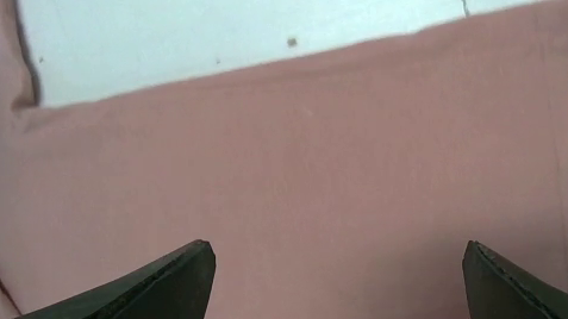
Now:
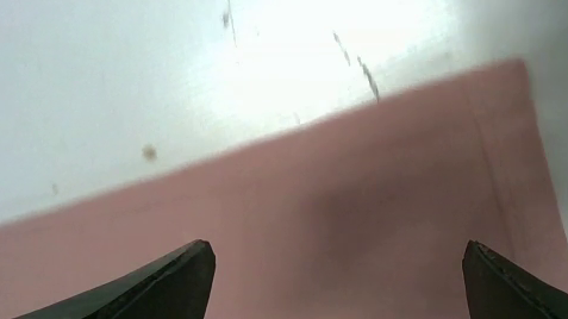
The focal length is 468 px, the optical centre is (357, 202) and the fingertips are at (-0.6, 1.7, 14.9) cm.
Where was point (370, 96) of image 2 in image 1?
[462, 15]
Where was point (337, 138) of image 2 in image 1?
[431, 44]
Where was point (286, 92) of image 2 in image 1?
[400, 6]
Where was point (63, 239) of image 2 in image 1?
[212, 101]
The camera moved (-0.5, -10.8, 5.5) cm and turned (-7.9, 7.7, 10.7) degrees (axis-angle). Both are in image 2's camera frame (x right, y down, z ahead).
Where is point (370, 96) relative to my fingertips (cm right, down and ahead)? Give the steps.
Same point in image 1: (462, 15)
Lens distortion: small
Corrected for the turn = (462, 15) rotated by (7.9, -7.7, -10.7) degrees = (358, -72)
Shift in y = -72 - 96 = -168 px
Pixels from centre = -72 - 202 = -274 px
Depth = (focal length × move down - pixels from centre × move ahead) / shift = (468 × (-10.8) - (-274) × 5.5) / (-168) = (-5054.4 - (-1507)) / (-168) = -3547.4 / (-168) = 21.1 cm
Right of the camera = (x - centre x) × depth / focal length = (370 - 357) × 21.1 / 468 = 0.6 cm
Down from the camera = (y - centre y) × depth / focal length = (96 - 202) × 21.1 / 468 = -4.8 cm
From the fingertips = (right, down, depth) - fingertips = (0.6, -4.8, 21.1) - (-0.6, 1.7, 14.9) = (1.2, -6.5, 6.2) cm
Between the fingers? no
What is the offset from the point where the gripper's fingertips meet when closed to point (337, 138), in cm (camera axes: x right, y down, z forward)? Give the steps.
Same point in image 1: (431, 44)
Lens distortion: small
Corrected for the turn = (431, 44) rotated by (7.9, -7.7, -10.7) degrees = (332, -36)
Shift in y = -36 - 138 = -174 px
Pixels from centre = -36 - 202 = -238 px
Depth = (focal length × move down - pixels from centre × move ahead) / shift = (468 × (-10.8) - (-238) × 5.5) / (-174) = (-5054.4 - (-1309)) / (-174) = -3745.4 / (-174) = 21.5 cm
Right of the camera = (x - centre x) × depth / focal length = (337 - 357) × 21.5 / 468 = -0.9 cm
Down from the camera = (y - centre y) × depth / focal length = (138 - 202) × 21.5 / 468 = -2.9 cm
From the fingertips = (right, down, depth) - fingertips = (-0.9, -2.9, 21.5) - (-0.6, 1.7, 14.9) = (-0.3, -4.6, 6.6) cm
Between the fingers? no
